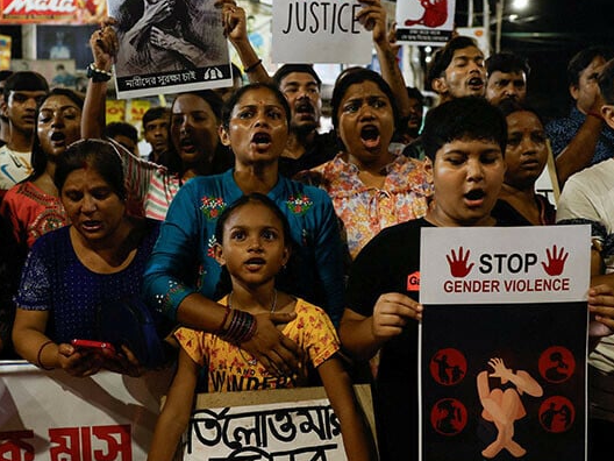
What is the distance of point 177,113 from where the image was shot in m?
4.72

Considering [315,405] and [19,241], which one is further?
[19,241]

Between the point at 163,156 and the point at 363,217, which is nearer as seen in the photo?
the point at 363,217

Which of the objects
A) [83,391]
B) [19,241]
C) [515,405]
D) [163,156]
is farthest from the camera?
[163,156]

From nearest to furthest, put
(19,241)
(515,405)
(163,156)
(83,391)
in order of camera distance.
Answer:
(515,405) → (83,391) → (19,241) → (163,156)

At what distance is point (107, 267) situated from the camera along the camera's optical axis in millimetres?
3491

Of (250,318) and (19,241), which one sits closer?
(250,318)

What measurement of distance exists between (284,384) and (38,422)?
3.49 ft

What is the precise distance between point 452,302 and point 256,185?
1.18 m

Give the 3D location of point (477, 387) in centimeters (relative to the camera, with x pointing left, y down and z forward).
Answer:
(-56, 52, 283)

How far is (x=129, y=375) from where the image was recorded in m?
3.32

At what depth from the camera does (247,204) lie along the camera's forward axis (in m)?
3.24

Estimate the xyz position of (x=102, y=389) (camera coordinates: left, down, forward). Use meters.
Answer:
(0.84, 0.65, 3.46)

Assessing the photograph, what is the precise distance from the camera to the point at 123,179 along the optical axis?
3.65 metres

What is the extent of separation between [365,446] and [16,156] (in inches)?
135

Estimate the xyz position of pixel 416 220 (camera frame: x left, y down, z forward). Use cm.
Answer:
(-39, -4, 304)

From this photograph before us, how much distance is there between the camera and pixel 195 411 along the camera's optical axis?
3.11m

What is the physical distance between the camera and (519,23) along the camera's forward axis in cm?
3905

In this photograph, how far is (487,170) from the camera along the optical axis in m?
2.90

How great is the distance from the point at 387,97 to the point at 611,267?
1.51 meters

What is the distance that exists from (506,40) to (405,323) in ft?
144

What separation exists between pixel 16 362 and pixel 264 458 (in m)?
1.10

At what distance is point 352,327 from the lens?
2.93m
